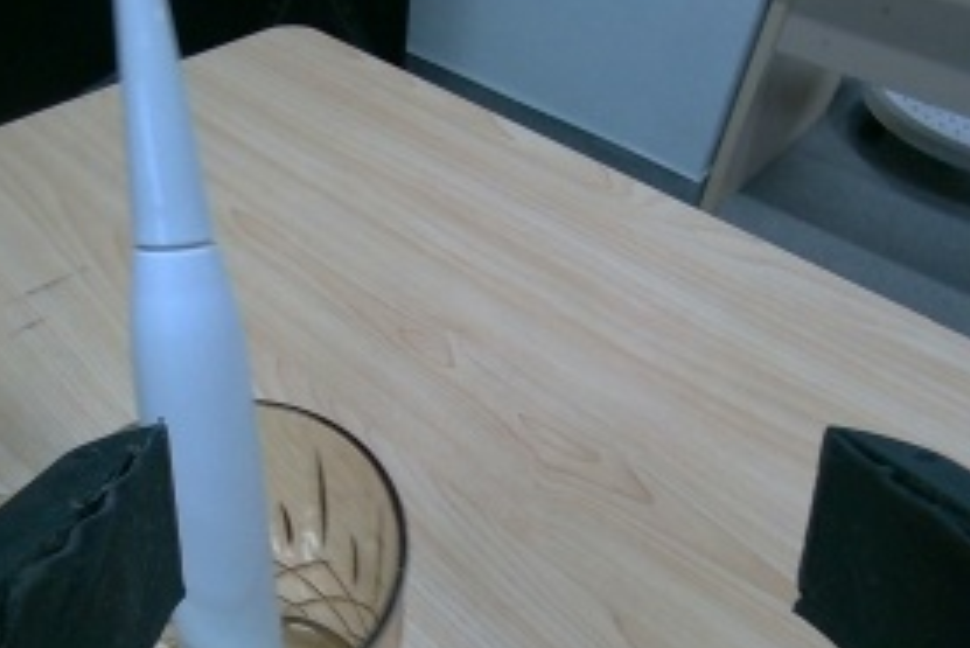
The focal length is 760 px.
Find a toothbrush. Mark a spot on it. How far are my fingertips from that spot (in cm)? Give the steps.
Where the fingertips would meet: pixel (486, 457), depth ≈ 11.2 cm
Toothbrush: pixel (194, 383), depth ≈ 14.9 cm
Forward = object depth - fingertip depth = 14.9 - 11.2 = 3.7 cm
Right of the fingertips ≈ -5.4 cm
Down from the fingertips ≈ -1.2 cm
Distance = √(forward² + right² + down²) = √(3.7² + (-5.4)² + (-1.2)²) = 6.7 cm
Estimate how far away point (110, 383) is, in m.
0.314
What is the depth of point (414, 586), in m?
0.259
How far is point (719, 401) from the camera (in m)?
0.323
